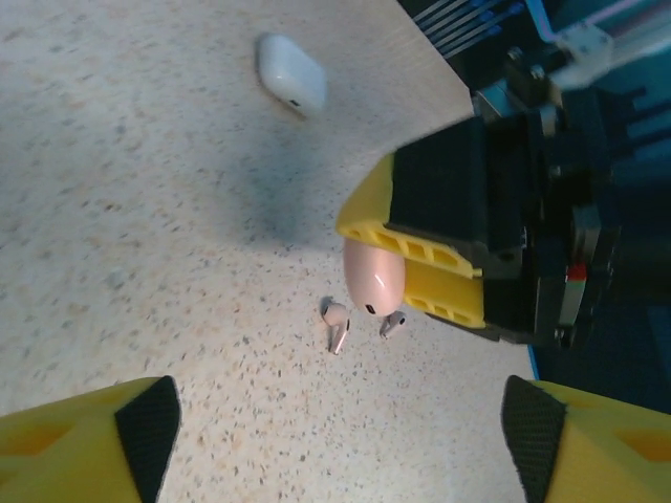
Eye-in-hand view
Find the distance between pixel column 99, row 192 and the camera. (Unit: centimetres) 17.2 cm
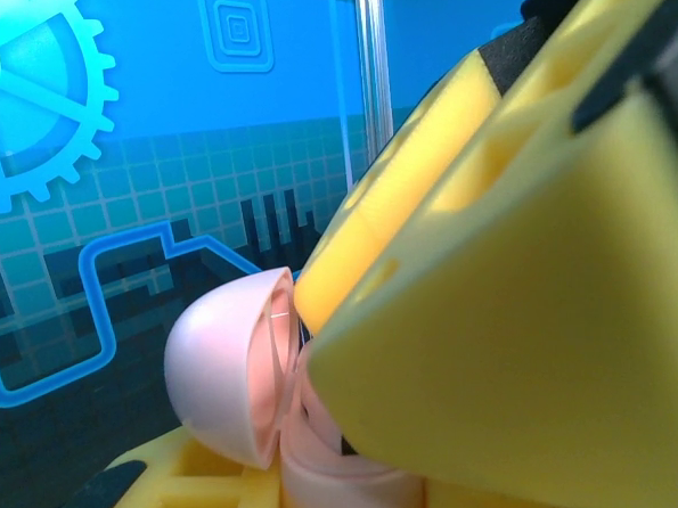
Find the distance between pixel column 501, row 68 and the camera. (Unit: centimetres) 8.7 cm
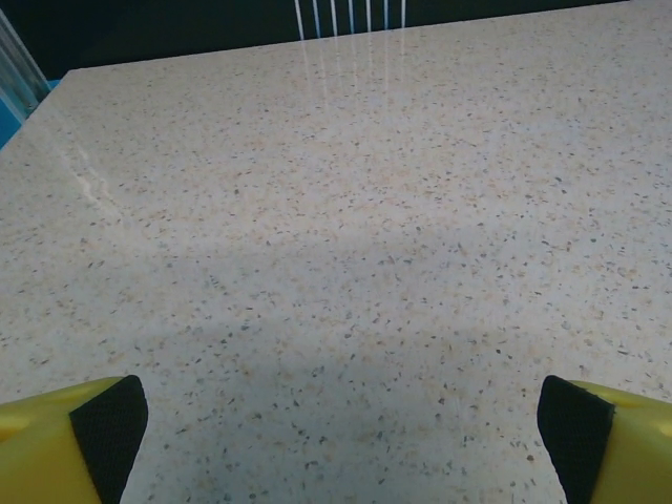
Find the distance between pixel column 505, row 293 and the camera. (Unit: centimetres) 20.8 cm
